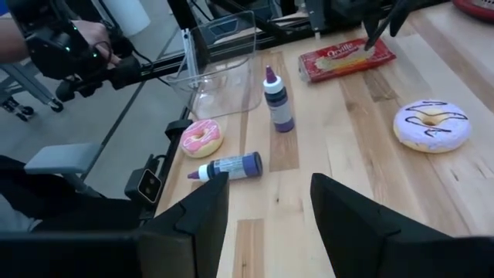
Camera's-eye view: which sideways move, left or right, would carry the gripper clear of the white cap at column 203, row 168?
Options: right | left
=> right
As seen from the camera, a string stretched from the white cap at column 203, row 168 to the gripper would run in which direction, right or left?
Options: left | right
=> right
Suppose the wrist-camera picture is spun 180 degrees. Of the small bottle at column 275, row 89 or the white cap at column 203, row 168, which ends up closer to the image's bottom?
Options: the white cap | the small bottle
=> the small bottle
